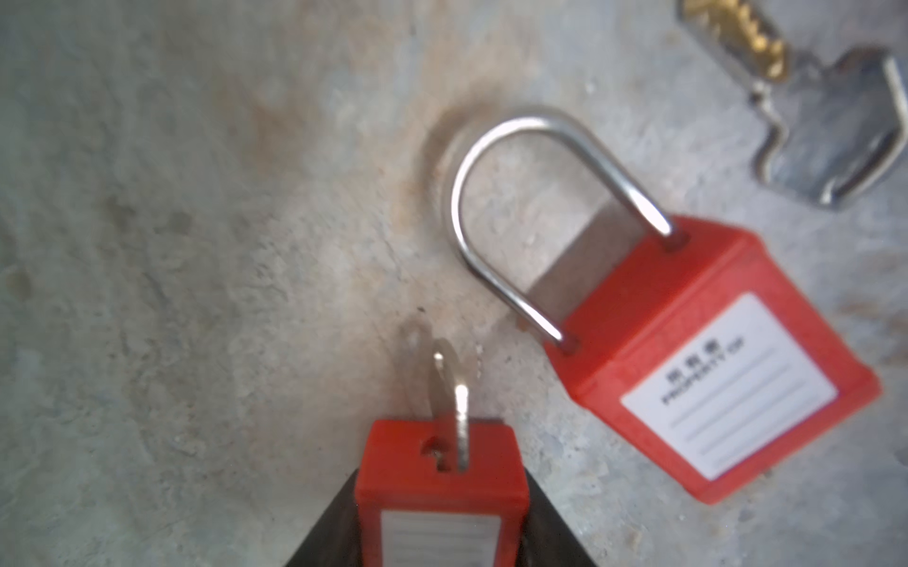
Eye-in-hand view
If the padlock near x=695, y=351 is towed to the right on screen, is it being pulled toward the shackle? No
If the wrist camera were rolled a half turn about its viewing axis before the shot, which side of the key near x=783, y=73 would the shackle appear on, left or right? Right
If the arm jogs its gripper a bit to the left in the camera image, does that move it toward or away from the padlock? Away from
As seen from the camera, a string stretched from the gripper to the key near x=783, y=73 would run in which direction, right or left? Right
